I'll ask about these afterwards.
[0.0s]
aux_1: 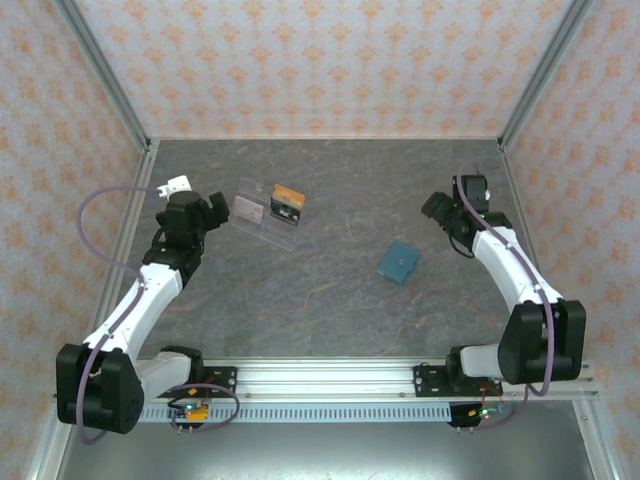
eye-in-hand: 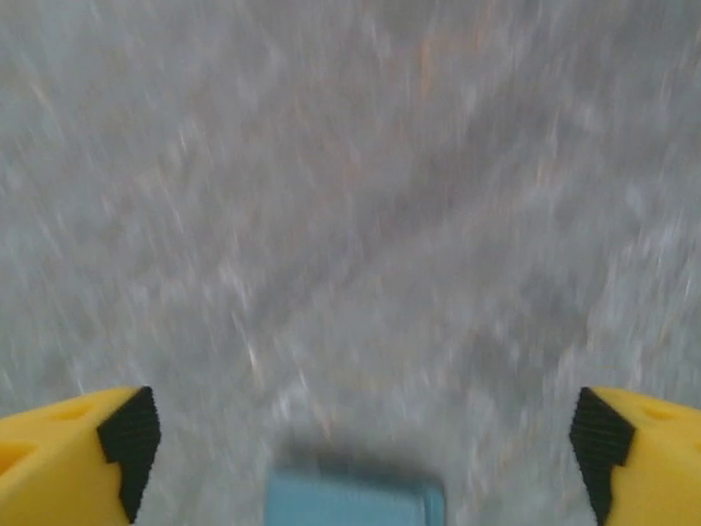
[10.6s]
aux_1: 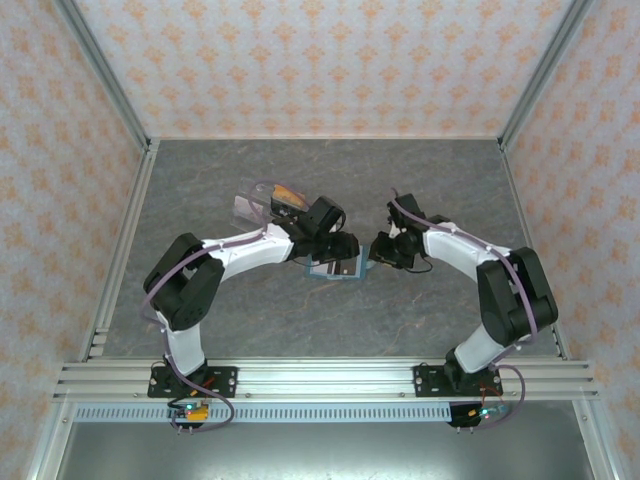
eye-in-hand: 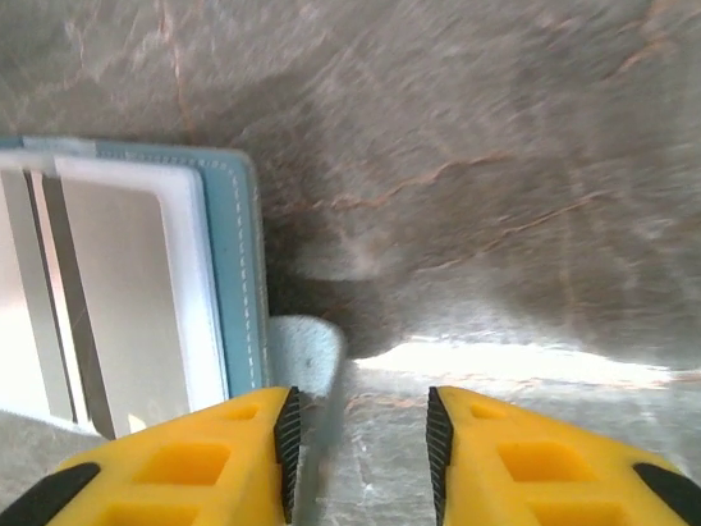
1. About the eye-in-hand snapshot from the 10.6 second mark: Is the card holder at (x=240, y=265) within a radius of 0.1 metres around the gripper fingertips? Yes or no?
Yes
